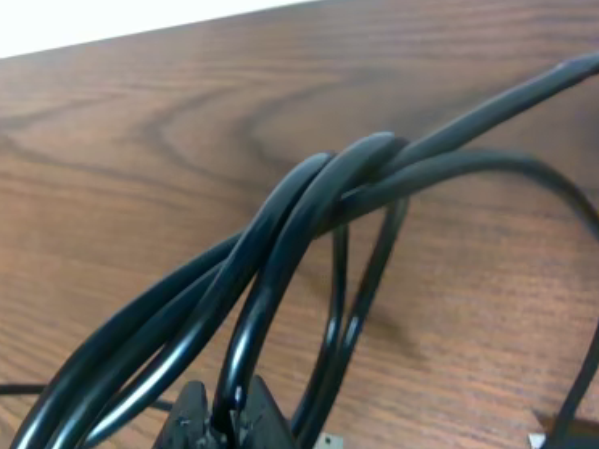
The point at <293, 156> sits 343 millimeters from the camera.
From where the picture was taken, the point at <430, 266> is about 288 millimeters away.
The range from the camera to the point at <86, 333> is 361 millimeters.
